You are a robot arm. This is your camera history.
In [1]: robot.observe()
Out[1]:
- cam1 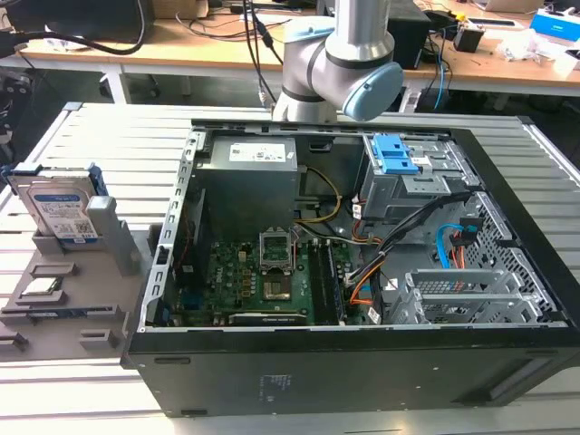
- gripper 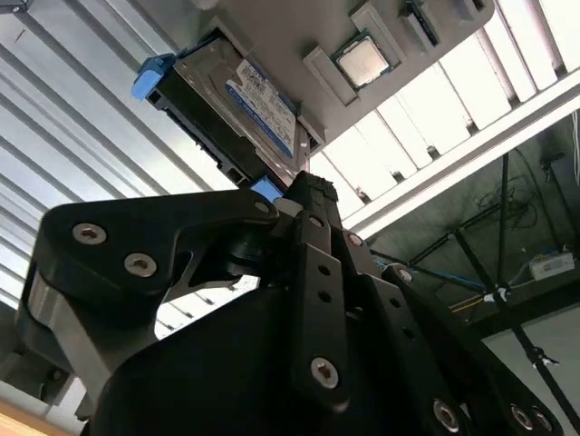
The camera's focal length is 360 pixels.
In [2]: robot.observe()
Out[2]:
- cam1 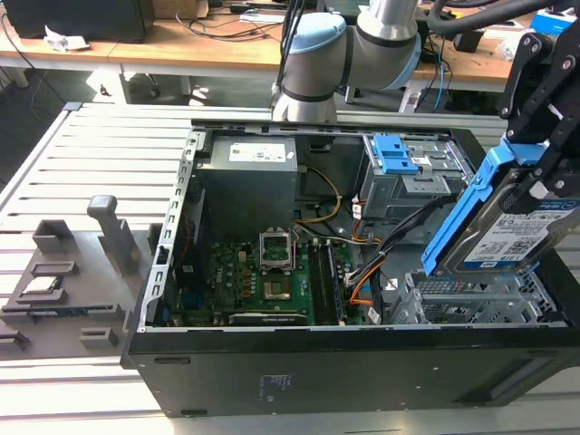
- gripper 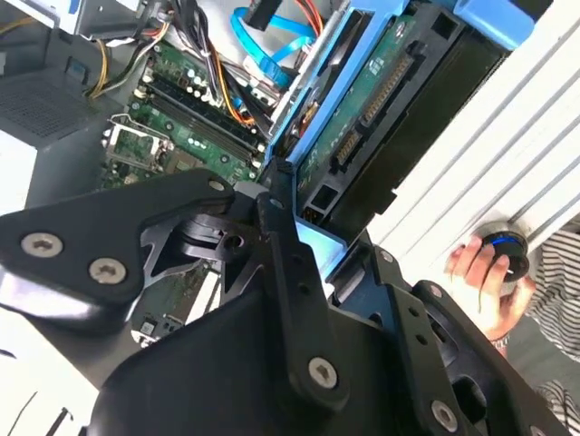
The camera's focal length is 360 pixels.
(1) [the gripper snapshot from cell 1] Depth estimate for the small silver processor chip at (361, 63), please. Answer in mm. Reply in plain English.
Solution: About 290 mm from the camera.
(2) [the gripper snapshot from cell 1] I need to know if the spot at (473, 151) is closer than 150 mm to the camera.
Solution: No.
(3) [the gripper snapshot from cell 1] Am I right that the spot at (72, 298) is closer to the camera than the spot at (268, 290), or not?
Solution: Yes.
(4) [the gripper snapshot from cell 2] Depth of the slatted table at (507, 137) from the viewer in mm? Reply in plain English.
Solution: Depth: 413 mm.
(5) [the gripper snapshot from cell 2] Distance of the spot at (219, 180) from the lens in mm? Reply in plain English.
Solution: About 113 mm.
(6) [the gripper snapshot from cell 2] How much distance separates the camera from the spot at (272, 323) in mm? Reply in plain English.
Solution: Around 74 mm.
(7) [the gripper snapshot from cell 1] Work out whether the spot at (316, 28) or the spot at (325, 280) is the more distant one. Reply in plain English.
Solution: It's the spot at (316, 28).
